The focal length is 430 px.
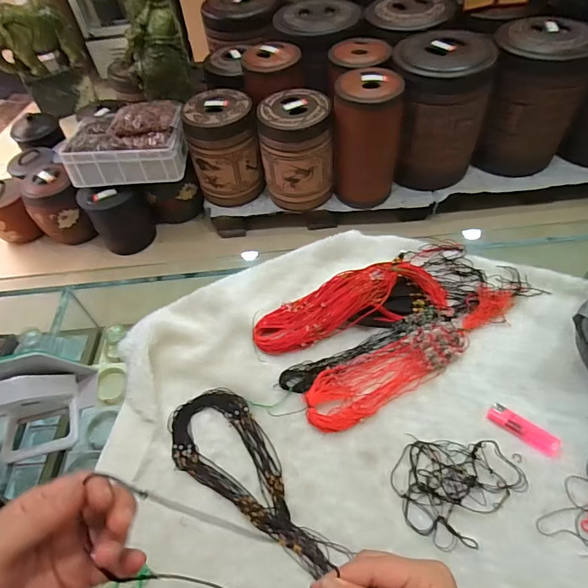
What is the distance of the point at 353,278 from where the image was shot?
2.009 feet

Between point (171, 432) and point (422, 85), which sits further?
point (422, 85)

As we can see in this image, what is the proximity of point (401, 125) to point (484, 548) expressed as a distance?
5.090 ft

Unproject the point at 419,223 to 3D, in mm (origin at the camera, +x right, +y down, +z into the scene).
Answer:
(565, -320, 1932)

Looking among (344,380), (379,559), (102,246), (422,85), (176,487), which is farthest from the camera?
(102,246)

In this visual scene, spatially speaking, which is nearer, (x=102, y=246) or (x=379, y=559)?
(x=379, y=559)

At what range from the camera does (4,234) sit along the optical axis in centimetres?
202.0

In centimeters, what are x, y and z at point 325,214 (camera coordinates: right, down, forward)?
(14.3, -36.5, 197.0)

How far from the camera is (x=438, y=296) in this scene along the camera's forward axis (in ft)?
2.03

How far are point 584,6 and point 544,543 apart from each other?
1.99 metres

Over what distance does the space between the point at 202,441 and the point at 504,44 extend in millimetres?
1790

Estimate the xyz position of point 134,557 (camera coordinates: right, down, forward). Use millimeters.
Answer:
(-96, 159, 258)

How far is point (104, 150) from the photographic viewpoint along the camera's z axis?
1697 mm

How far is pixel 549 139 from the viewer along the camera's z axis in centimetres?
171.0

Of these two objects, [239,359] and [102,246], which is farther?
[102,246]

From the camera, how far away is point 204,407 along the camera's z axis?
1.844 ft

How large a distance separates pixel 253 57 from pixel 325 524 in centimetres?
175.3

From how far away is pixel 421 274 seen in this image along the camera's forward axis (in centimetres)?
62.2

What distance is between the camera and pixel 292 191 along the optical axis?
1789 mm

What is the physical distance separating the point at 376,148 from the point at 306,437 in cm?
142.9

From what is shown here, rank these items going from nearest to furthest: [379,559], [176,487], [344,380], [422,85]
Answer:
[379,559]
[176,487]
[344,380]
[422,85]

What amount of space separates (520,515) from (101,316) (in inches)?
29.50

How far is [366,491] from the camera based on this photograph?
19.10 inches
